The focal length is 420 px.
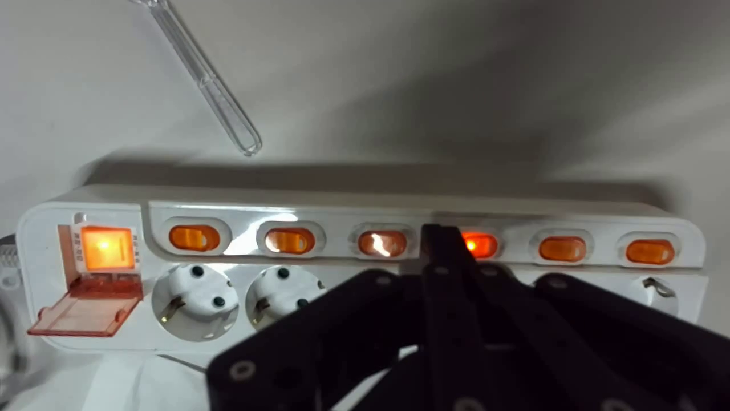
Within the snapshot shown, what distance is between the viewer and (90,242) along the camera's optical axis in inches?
7.28

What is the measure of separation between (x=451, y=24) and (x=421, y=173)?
0.073 meters

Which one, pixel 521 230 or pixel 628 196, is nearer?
pixel 521 230

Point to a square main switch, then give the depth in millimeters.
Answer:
[107, 248], 186 millimeters

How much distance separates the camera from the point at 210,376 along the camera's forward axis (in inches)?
3.20

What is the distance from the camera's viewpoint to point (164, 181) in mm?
214

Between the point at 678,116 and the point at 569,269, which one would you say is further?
the point at 678,116

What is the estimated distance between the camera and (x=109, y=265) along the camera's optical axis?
188 mm

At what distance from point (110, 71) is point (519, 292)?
0.203 meters

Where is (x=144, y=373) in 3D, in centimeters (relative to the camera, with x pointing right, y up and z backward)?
(-12.9, -9.6, -24.2)

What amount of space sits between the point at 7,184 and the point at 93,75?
0.243 ft

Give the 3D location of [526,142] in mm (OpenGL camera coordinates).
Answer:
(82, 33, -216)

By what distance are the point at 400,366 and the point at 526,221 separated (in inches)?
4.63

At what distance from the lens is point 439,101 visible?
0.684ft

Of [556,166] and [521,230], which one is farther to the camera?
[556,166]

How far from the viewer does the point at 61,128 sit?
20.5 cm

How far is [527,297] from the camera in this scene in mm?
107

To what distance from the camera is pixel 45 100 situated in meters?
0.201
